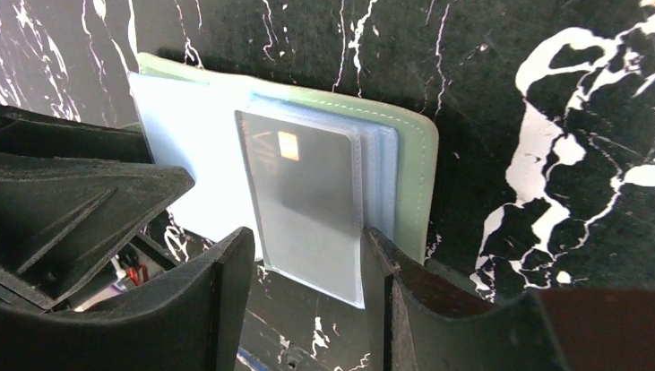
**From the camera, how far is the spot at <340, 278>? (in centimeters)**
~17.4 cm.

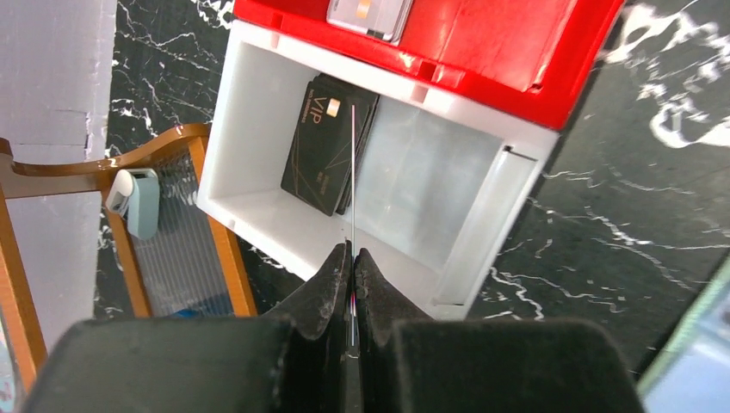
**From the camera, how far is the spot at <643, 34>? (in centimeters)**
~18.2 cm.

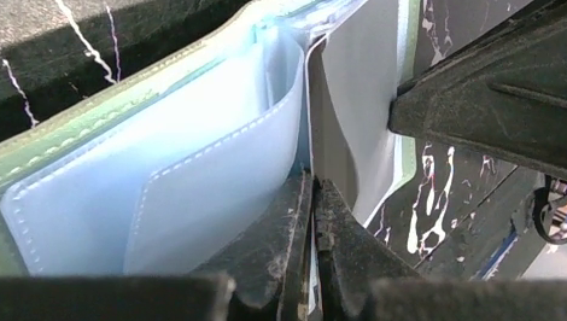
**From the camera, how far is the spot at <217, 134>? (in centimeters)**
~12.2 cm.

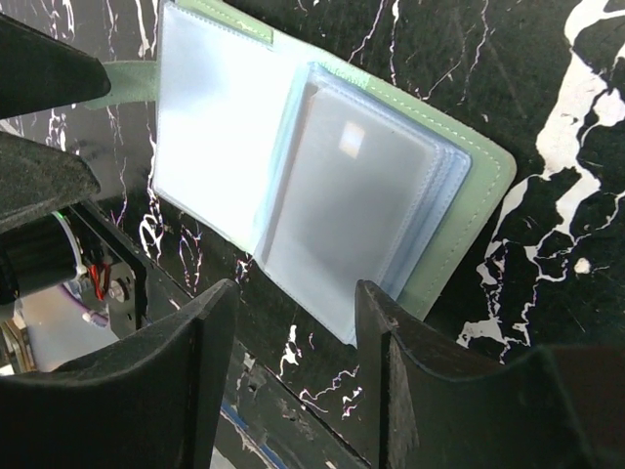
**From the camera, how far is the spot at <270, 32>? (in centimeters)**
~16.1 cm.

